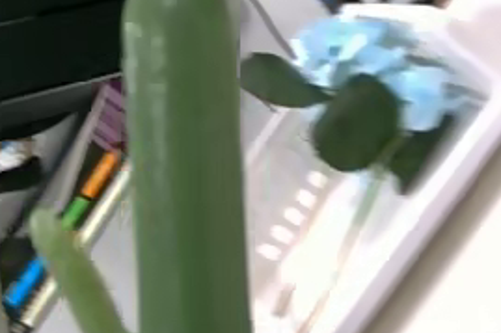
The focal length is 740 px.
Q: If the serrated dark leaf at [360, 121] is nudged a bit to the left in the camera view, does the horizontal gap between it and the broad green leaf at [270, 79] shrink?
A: yes
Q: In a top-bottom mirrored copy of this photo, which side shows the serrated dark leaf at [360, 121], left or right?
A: right
